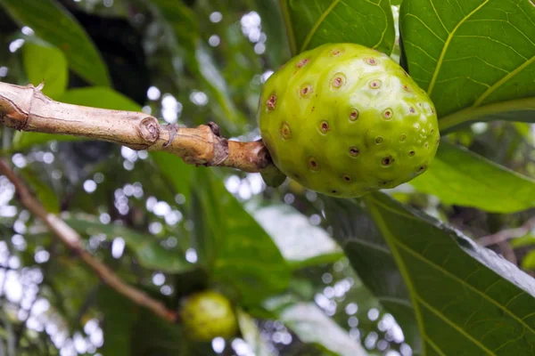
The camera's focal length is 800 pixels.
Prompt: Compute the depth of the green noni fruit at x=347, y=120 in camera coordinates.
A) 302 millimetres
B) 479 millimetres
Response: A)

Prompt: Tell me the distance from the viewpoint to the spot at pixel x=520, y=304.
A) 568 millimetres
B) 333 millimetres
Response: B)

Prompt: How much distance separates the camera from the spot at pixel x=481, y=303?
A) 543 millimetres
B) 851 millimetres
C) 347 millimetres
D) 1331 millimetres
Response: C)

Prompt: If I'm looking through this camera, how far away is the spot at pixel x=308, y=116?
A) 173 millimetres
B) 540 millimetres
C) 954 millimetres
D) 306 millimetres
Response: D)

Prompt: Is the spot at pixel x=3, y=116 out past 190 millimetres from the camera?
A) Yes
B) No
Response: A)

